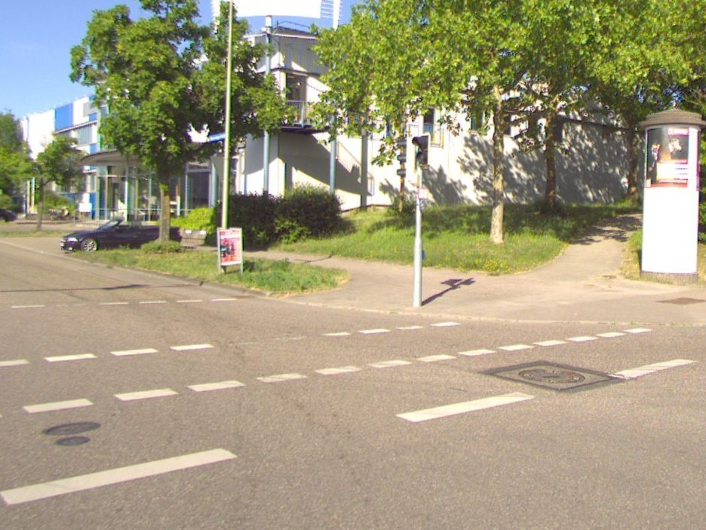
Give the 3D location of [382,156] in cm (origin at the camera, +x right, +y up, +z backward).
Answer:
(99, 344, -2467)

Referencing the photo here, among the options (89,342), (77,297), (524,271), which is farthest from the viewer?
(524,271)

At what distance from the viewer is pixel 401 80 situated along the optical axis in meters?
23.9

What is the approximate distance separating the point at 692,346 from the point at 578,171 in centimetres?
4621

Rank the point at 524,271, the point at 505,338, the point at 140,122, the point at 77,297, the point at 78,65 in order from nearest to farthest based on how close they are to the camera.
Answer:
the point at 505,338 < the point at 77,297 < the point at 524,271 < the point at 140,122 < the point at 78,65

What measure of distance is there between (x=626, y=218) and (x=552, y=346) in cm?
2595

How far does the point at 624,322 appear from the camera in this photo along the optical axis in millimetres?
12000

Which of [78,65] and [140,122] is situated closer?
[140,122]

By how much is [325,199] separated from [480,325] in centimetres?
2043

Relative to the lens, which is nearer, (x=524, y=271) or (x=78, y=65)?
(x=524, y=271)

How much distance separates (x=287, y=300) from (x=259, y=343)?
529 cm

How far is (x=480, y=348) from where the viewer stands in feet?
30.8

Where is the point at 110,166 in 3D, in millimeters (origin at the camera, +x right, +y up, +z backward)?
(-16399, 6474, -52120)

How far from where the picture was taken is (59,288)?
16.2 m

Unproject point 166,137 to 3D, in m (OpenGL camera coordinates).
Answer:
(-5.86, 3.91, -24.06)

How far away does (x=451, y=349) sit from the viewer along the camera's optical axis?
9323 millimetres

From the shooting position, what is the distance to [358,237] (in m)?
29.6

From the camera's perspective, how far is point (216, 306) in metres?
13.6

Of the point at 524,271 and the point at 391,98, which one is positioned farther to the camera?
the point at 391,98

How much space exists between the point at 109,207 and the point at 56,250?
23.0m

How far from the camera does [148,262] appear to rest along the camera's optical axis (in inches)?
866

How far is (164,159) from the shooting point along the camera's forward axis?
25865 millimetres

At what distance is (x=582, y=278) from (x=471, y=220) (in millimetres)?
10667
